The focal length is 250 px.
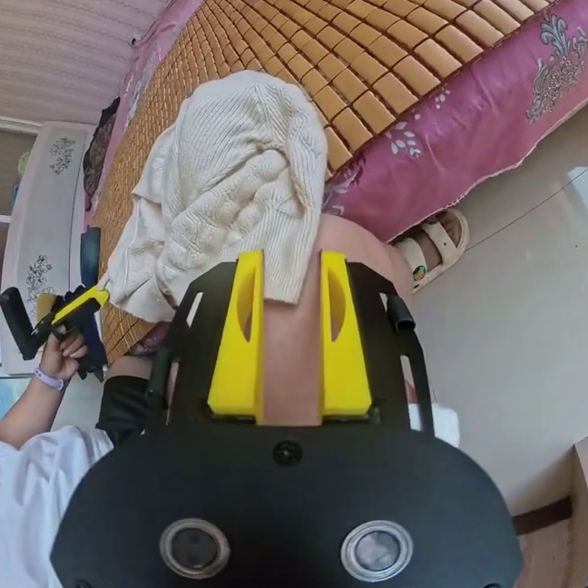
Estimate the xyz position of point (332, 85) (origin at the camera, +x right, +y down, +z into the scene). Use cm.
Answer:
(3.7, -18.9, 18.1)

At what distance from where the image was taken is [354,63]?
163mm

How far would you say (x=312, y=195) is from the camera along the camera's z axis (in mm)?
161

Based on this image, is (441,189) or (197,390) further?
(441,189)

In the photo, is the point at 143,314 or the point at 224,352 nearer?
the point at 224,352

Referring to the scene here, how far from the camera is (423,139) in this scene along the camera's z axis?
16.9 cm

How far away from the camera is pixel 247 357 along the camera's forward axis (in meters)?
0.074

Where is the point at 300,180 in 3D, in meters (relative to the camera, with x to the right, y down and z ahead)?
(0.005, -0.077, 0.161)

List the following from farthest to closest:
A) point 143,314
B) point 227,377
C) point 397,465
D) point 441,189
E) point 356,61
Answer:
point 143,314 > point 441,189 > point 356,61 > point 227,377 > point 397,465

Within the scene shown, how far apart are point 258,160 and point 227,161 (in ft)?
0.092

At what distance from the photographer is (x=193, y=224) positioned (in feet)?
0.643

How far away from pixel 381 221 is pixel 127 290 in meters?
0.342

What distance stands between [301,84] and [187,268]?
21.9cm

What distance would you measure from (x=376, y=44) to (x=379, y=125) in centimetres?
8.8

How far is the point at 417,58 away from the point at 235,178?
0.182 m

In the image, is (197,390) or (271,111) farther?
(271,111)

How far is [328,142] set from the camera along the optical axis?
0.192 meters

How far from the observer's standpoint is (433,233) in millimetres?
526

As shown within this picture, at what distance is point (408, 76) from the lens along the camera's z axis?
0.451 feet

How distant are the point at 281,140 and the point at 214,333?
0.174 meters

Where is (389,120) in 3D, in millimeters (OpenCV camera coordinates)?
(76, -131, 157)

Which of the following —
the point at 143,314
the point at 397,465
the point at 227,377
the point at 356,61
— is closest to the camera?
the point at 397,465

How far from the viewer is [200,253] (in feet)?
0.679
